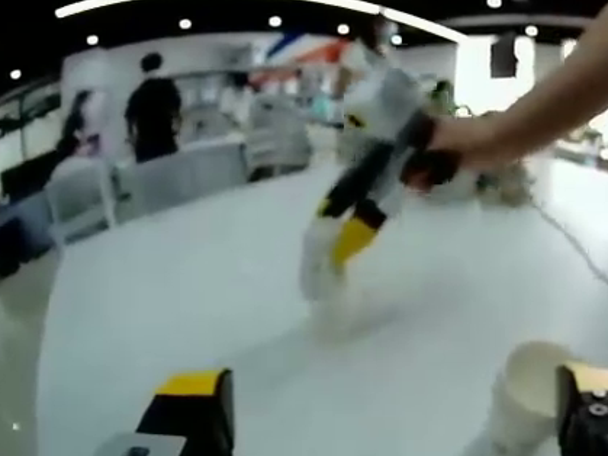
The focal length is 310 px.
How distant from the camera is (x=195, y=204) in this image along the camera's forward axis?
3.353ft

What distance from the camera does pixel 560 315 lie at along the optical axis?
0.32 metres

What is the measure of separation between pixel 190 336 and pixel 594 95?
57.0 cm

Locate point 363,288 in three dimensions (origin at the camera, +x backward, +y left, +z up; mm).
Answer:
(-469, -91, -94)

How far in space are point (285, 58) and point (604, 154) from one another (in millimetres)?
5131

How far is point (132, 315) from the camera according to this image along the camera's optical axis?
0.46 metres

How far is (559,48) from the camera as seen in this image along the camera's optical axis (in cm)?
308.4

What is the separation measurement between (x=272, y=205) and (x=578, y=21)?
4.88 m

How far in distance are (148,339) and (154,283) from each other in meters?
0.17

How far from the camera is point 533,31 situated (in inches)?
130.24

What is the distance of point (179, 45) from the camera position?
160.07 inches

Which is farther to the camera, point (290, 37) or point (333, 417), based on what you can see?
point (290, 37)

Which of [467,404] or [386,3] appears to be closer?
[467,404]

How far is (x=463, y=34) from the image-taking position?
4373 millimetres

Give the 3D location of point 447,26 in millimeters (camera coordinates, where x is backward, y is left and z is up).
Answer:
(-4255, -2290, 3697)

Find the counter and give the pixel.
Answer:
[254, 318]

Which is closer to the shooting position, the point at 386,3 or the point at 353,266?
the point at 353,266

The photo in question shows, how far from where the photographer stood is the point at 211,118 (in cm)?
470.2
